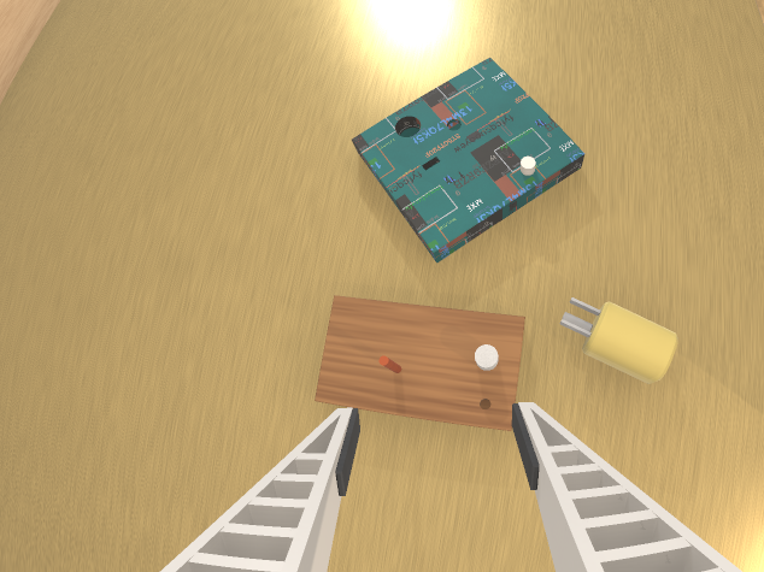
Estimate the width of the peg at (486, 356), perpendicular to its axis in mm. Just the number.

12

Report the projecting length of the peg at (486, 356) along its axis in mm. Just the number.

12

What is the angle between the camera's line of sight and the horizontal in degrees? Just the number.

69

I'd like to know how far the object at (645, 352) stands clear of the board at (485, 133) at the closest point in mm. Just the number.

65

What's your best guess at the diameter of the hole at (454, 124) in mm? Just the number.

9

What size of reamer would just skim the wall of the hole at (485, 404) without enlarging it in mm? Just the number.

6

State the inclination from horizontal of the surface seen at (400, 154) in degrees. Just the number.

0

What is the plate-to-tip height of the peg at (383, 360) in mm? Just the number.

31

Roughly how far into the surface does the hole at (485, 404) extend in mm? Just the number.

6

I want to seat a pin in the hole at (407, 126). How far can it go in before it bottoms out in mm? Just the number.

13

